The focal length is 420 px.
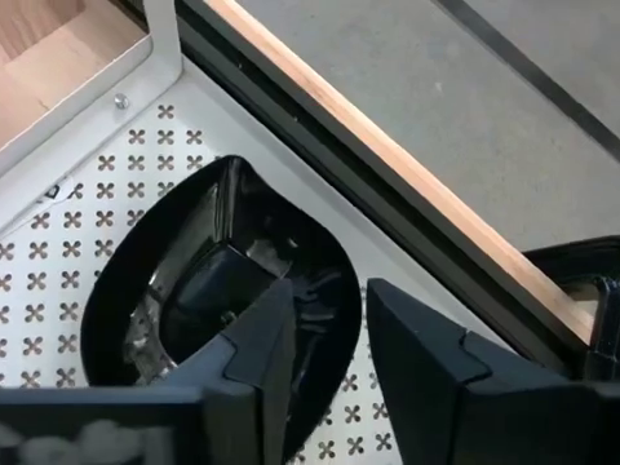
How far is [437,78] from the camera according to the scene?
4.153ft

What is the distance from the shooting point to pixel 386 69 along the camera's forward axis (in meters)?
1.24

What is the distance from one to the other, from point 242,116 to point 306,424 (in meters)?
0.12

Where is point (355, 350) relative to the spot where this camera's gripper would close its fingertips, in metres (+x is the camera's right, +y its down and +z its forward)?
(0.010, 0.029, 0.059)

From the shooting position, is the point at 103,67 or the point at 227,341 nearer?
the point at 227,341

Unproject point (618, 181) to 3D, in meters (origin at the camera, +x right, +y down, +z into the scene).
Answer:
(0.955, -0.159, 1.320)

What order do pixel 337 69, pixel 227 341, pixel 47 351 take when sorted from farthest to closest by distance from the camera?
pixel 337 69, pixel 47 351, pixel 227 341

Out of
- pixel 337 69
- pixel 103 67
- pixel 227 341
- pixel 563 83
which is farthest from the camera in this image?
pixel 563 83

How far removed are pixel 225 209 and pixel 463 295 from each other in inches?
3.87

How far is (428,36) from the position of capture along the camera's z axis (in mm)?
1295

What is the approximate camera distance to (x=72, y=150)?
0.16m

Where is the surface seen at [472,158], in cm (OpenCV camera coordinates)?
(46.8, -21.5, 122.9)

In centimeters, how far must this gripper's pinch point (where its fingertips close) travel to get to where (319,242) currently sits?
4.7

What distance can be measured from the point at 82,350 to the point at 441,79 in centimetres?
132.8

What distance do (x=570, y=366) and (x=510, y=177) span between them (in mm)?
1200

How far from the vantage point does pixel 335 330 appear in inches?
5.78

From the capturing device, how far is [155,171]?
0.17 m

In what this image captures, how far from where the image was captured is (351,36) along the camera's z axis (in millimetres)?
1236

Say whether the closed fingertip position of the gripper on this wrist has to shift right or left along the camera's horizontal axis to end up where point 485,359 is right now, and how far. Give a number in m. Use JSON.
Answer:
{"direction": "right", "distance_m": 0.020}

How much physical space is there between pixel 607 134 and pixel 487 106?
42.4 centimetres

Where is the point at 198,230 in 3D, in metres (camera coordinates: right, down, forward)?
(-0.041, -0.001, 0.152)

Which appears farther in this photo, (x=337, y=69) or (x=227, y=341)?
(x=337, y=69)

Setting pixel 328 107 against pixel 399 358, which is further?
pixel 328 107

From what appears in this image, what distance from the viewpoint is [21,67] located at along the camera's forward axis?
0.546ft

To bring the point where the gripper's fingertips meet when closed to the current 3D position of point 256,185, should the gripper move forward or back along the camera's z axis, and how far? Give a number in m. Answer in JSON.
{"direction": "forward", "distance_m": 0.047}

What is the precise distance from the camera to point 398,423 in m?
0.09

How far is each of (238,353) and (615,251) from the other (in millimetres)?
184
